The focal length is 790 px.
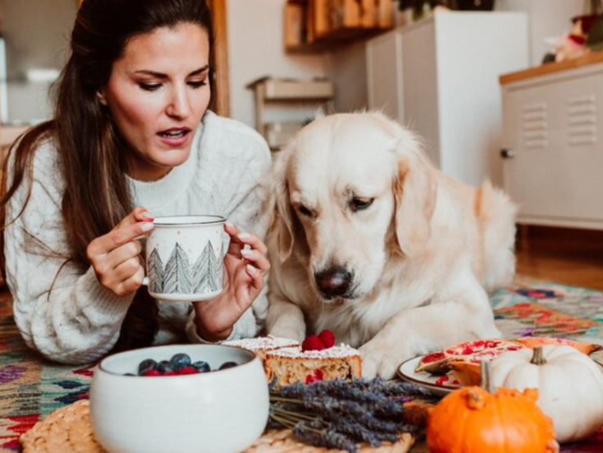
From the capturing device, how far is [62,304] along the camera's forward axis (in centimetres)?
155

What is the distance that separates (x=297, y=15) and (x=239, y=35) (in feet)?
1.69

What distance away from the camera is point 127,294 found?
144 centimetres

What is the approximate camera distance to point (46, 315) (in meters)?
1.59

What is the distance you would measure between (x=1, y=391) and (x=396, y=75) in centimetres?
383

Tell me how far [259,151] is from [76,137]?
45cm

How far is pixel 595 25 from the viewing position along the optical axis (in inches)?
133

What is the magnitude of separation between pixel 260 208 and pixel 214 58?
1.19 ft

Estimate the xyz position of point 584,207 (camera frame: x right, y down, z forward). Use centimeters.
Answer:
(121, -8, 341)

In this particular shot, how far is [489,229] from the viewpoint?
8.22 ft

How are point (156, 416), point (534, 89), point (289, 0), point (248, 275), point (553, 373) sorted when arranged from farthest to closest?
point (289, 0), point (534, 89), point (248, 275), point (553, 373), point (156, 416)

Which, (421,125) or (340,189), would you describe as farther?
(421,125)

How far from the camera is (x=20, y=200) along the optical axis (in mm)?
1670

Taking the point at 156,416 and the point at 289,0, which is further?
the point at 289,0

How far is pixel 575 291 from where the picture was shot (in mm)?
2591

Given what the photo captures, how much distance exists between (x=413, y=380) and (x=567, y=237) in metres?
3.49

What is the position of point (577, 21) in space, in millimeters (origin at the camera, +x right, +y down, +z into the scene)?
(1289, -961, 3732)

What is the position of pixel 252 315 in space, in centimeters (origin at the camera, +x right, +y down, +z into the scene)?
(-11, 20, 179)

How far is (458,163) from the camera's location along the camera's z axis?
4.42m

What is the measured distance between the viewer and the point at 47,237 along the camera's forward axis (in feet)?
5.41

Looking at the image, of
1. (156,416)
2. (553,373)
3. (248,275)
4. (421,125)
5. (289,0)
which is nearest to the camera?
(156,416)

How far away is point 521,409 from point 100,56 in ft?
3.47

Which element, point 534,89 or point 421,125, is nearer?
point 534,89
